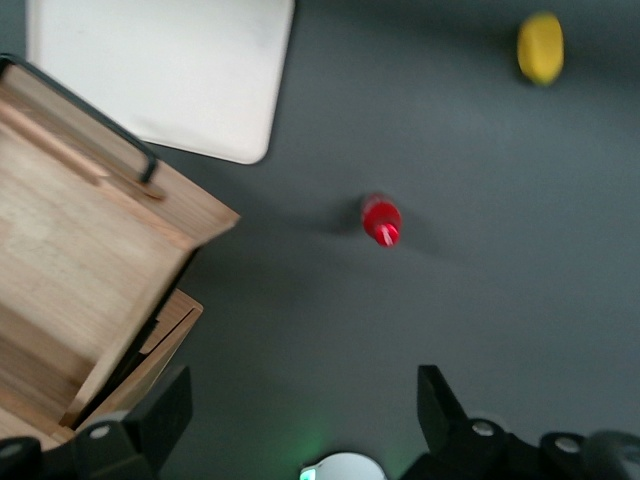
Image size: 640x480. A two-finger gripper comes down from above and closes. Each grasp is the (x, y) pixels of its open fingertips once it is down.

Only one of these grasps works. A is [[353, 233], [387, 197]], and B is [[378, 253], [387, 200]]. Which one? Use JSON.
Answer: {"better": "B", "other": "slips"}

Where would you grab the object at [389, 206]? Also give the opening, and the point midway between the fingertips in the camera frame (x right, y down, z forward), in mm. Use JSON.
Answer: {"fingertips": [[355, 238], [415, 223]], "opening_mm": 76, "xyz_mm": [75, -12, 477]}

